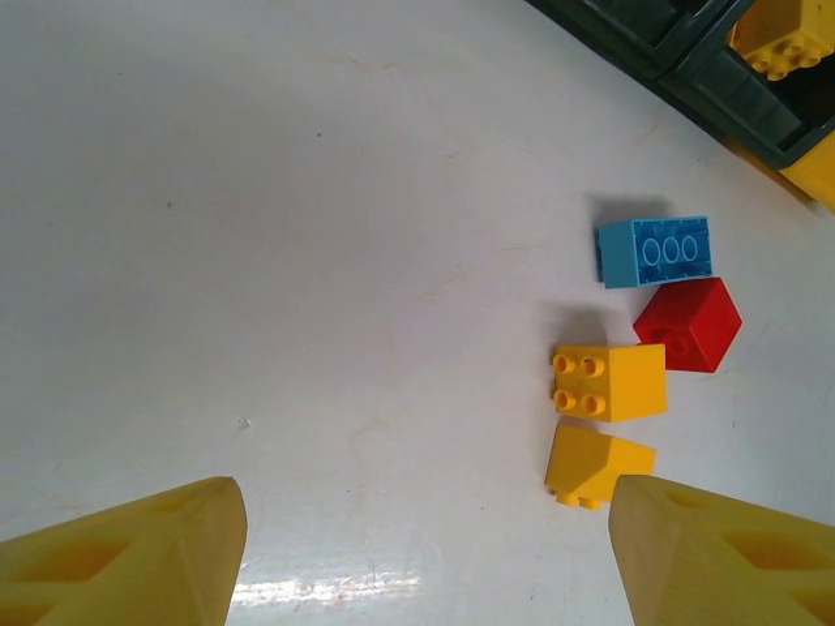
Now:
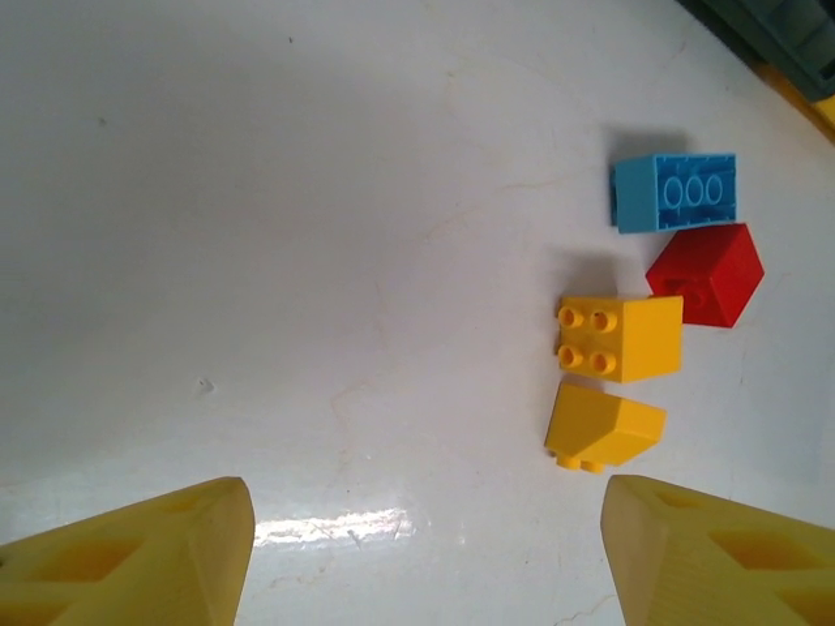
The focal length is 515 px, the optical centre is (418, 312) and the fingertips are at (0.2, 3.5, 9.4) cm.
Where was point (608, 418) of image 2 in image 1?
[601, 455]
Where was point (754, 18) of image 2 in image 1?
[713, 103]
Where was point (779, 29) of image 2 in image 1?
[737, 111]
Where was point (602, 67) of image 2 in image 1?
[583, 145]
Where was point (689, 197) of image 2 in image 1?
[666, 255]
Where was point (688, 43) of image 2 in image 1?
[660, 122]
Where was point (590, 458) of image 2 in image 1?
[587, 495]
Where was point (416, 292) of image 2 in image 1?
[423, 342]
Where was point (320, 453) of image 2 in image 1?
[339, 486]
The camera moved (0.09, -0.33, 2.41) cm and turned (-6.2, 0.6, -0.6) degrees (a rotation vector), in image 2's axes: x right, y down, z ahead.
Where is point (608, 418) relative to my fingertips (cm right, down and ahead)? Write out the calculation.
Match in image 1: (601, 455)
Lens distortion: small
Without the rotation = (601, 455) rotated by (6.2, -0.6, 0.6) degrees = (590, 398)
Disparity in y = 398 - 418 = -20 px
Pixels from centre = 398 - 312 = 86 px
Depth = (focal length * move down - pixels from centre * move ahead) / disparity = (515 * (-0.33) - 86 * 2.41) / (-20) = (-169.95 - 207.26) / (-20) = -377.21 / (-20) = 18.9 cm
Right of the camera = (x - centre x) * depth / focal length = (608 - 418) * 18.9 / 515 = 7.0 cm
Down from the camera = (y - centre y) * depth / focal length = (418 - 312) * 18.9 / 515 = 3.9 cm
Offset = (right, down, depth) - fingertips = (7.0, 3.9, 18.9) - (0.2, 3.5, 9.4) = (6.8, 0.4, 9.5) cm
Between the fingers? no
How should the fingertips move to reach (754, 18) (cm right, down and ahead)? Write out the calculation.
Match in image 1: (713, 103)
Lens distortion: small
Without the rotation = (713, 103) rotated by (6.2, -0.6, 0.6) degrees = (723, 40)
Disparity in x = 723 - 754 = -31 px
Pixels from centre = 723 - 418 = 305 px
Depth = (focal length * move right - pixels from centre * move ahead) / disparity = (515 * 0.09 - 305 * 2.41) / (-31) = (46.35 - 735.05) / (-31) = -688.7 / (-31) = 22.2 cm
Right of the camera ~ 14.7 cm
Down from the camera ~ -12.8 cm
Offset = (right, down, depth) - fingertips = (14.7, -12.8, 22.2) - (0.2, 3.5, 9.4) = (14.5, -16.3, 12.8) cm
Between the fingers? no
